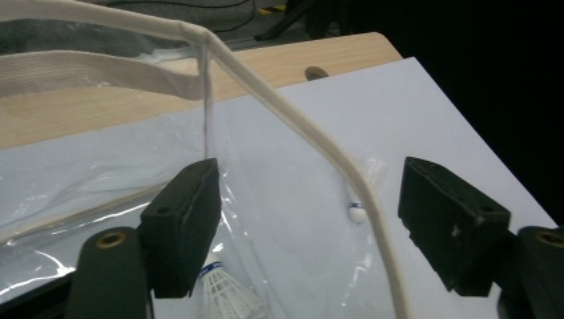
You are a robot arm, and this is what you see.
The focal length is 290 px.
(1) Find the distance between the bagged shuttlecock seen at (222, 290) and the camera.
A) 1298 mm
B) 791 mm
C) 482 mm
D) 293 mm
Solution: D)
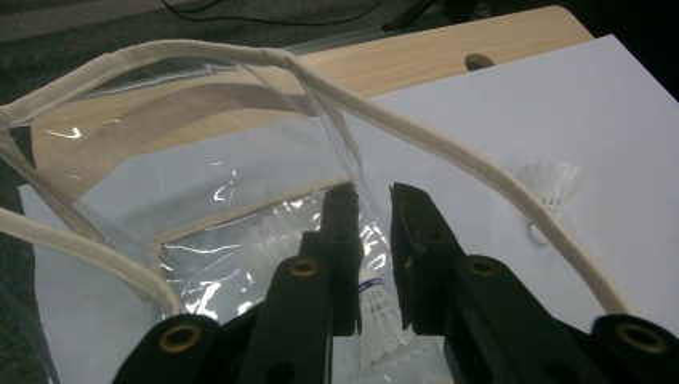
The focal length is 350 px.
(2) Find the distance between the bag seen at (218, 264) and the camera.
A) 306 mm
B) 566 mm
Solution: A)
